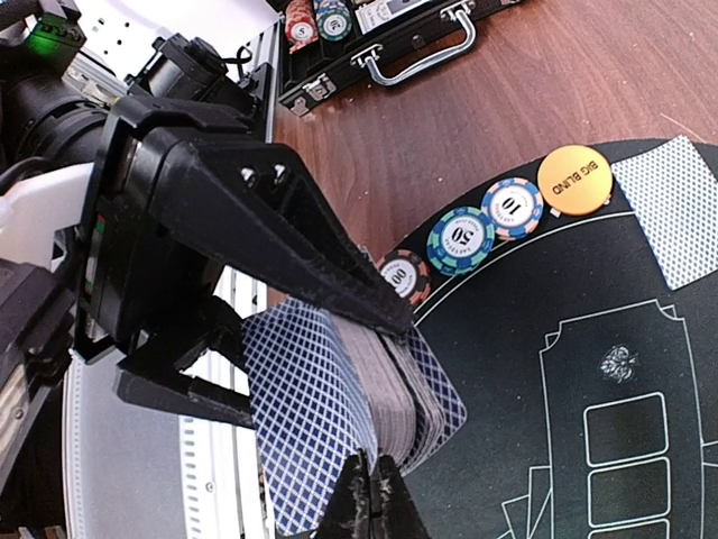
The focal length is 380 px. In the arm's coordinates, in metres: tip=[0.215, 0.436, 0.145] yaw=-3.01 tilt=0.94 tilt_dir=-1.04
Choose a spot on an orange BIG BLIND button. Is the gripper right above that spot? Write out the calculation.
Orange BIG BLIND button: pixel (574, 173)
Spot straight below the gripper: (478, 442)
Error right in the image ≈ 0.085 m
Error up in the image ≈ 0.147 m
Image right, in the arm's axes = (cos(yaw), sin(yaw)) = (cos(-3.01), sin(-3.01)) = (-0.991, -0.131)
Image up, in the arm's axes = (-sin(yaw), cos(yaw)) = (0.131, -0.991)
Move = error right × image right + error up × image up = 0.085 × (-0.991, -0.131) + 0.147 × (0.131, -0.991) = (-0.065, -0.157) m
Target = tip + move = (0.215, 0.436) + (-0.065, -0.157) = (0.150, 0.279) m
Length of the move = √((-0.065)² + (-0.157)²) = 0.170 m
Lined up (within 0.02 m)? 0.170 ≥ 0.02, so no
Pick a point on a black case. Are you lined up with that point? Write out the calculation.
Black case: pixel (312, 73)
Spot straight below the gripper: (478, 442)
Error right in the image ≈ -0.103 m
Error up in the image ≈ 0.322 m
Image right, in the arm's axes = (cos(yaw), sin(yaw)) = (cos(-3.01), sin(-3.01)) = (-0.991, -0.131)
Image up, in the arm's axes = (-sin(yaw), cos(yaw)) = (0.131, -0.991)
Move = error right × image right + error up × image up = -0.103 × (-0.991, -0.131) + 0.322 × (0.131, -0.991) = (0.144, -0.306) m
Target = tip + move = (0.215, 0.436) + (0.144, -0.306) = (0.359, 0.130) m
Length of the move = √(0.144² + (-0.306)²) = 0.338 m
Lined up (within 0.02 m)? 0.338 ≥ 0.02, so no
